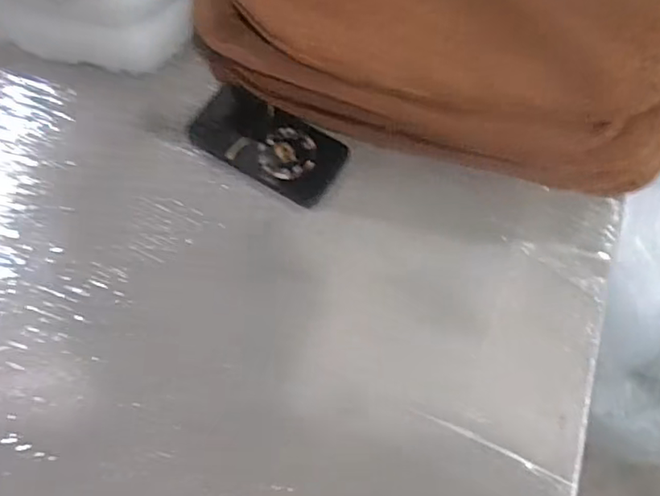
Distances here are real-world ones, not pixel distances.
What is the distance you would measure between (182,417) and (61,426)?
0.113 metres

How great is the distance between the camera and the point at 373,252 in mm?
583

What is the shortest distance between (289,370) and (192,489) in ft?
0.422

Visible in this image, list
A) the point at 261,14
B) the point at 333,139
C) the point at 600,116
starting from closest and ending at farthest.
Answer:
1. the point at 600,116
2. the point at 261,14
3. the point at 333,139

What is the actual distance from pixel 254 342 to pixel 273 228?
0.379ft

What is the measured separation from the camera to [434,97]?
1.745 feet

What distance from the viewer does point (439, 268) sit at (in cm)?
57.4

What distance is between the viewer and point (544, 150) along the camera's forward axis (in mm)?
529

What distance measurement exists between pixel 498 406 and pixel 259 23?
0.415 metres

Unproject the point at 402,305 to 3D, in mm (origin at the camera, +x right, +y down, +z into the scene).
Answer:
(69, 54, 564)

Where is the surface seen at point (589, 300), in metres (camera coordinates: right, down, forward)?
(0.249, 0.050, 0.572)

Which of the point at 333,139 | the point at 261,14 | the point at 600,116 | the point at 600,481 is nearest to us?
the point at 600,116

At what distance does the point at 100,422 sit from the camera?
53.1 centimetres

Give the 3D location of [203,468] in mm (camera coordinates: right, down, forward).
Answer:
(-109, 189, 513)

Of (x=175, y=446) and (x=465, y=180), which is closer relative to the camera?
(x=175, y=446)

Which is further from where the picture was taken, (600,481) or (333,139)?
(600,481)

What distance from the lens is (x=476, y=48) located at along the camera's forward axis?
540mm

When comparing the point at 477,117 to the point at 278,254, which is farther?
the point at 278,254

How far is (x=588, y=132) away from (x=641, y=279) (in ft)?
1.506

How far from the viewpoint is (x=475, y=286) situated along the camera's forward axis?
0.570 metres

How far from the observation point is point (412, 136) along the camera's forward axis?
22.27 inches

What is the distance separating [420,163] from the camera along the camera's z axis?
60.3 cm

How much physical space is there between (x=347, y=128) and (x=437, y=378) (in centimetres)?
25.5
